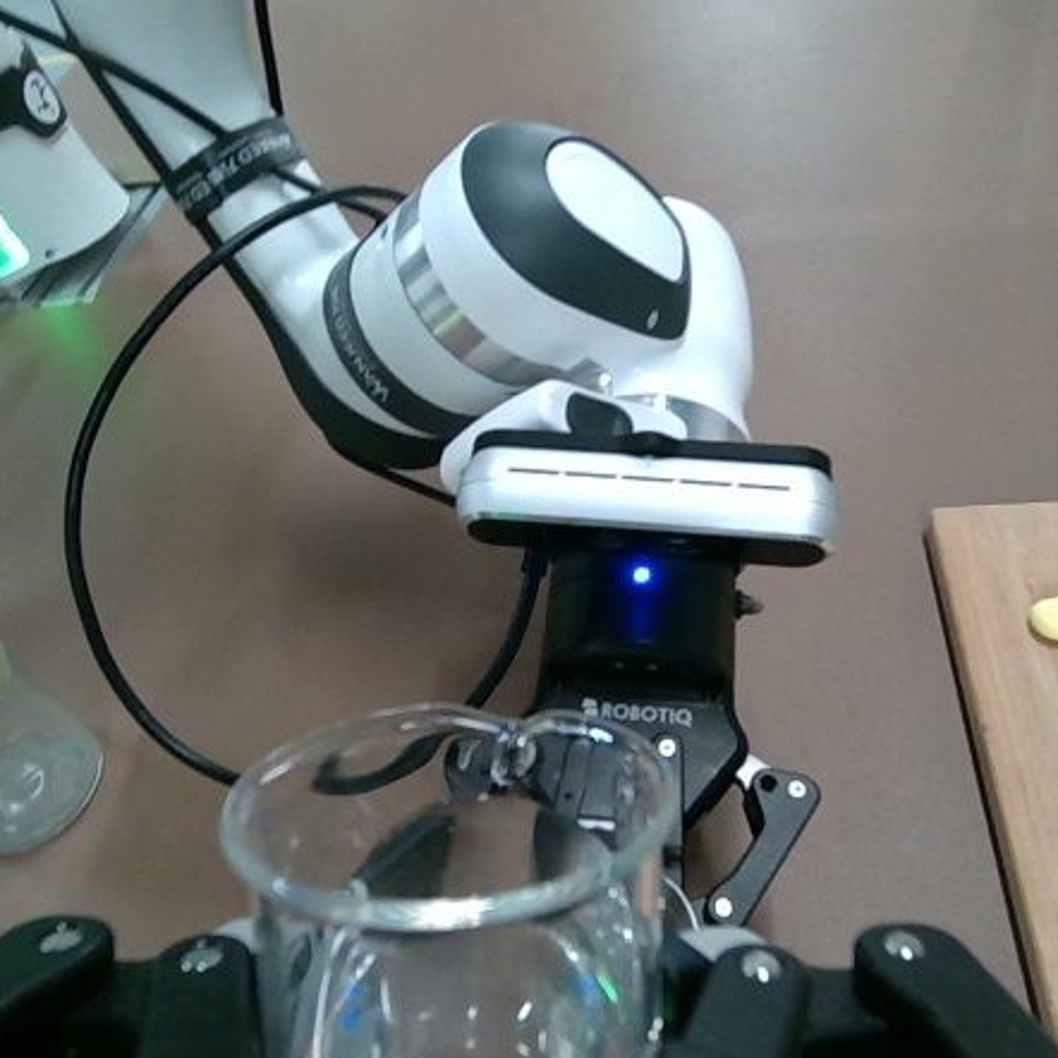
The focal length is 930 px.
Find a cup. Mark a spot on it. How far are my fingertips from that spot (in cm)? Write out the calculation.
Where the fingertips would meet: pixel (502, 877), depth: about 16.4 cm
Cup: pixel (448, 865), depth: about 12.9 cm
Forward = object depth - fingertip depth = 12.9 - 16.4 = -3.5 cm
Right of the fingertips: about -0.5 cm
Down from the fingertips: about -1.5 cm
Distance = sqrt(forward^2 + right^2 + down^2) = sqrt((-3.5)^2 + (-0.5)^2 + (-1.5)^2) = 3.8 cm
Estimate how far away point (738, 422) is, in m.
0.38
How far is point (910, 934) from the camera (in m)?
0.11
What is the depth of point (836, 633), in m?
0.45
